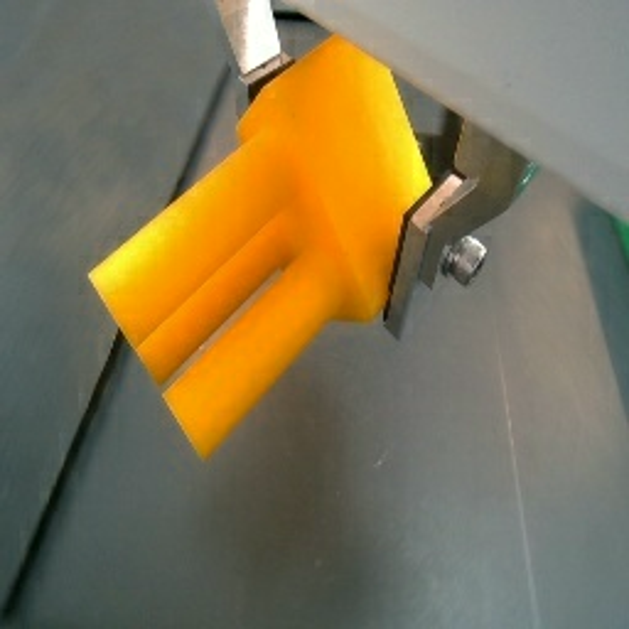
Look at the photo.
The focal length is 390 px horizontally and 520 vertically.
- point-to-point distance pixel (x=347, y=111)–pixel (x=70, y=487) (centimetres): 20.9
- pixel (x=70, y=487) z distance from camera (centimetres): 21.2
- pixel (x=222, y=232) z distance from camera (centimetres): 11.1
- how much farther pixel (x=116, y=409) is than pixel (x=219, y=205) (centimetres): 12.5
- real distance pixel (x=219, y=205) to pixel (x=116, y=409) (centimetres): 16.8
- pixel (x=576, y=293) vs pixel (x=347, y=111) depth delta (centimetres): 15.0
